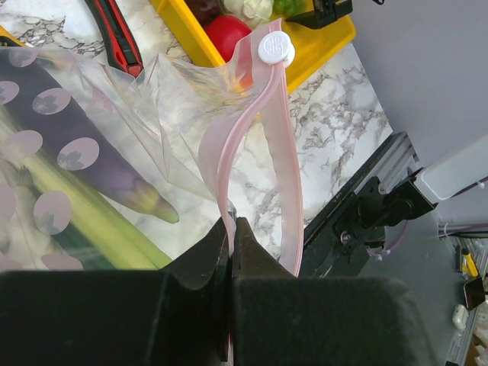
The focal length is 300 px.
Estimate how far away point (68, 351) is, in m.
0.028
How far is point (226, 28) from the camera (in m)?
0.404
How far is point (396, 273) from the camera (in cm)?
66.3
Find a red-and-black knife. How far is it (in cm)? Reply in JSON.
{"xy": [124, 57], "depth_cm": 36.5}
